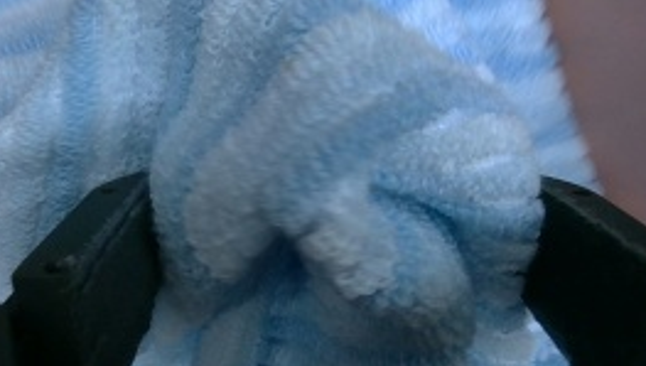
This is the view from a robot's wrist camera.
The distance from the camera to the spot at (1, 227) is 9.8 cm.
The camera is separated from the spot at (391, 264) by 7.9 cm.
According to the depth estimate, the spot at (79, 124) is 9.4 cm from the camera.
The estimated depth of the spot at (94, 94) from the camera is 9.3 cm.
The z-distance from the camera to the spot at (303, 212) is 8.0 cm.
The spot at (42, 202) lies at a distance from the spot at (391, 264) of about 6.6 cm.
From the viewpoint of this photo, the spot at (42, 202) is 9.8 cm away.
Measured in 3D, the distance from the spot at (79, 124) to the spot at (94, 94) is 0.6 cm.
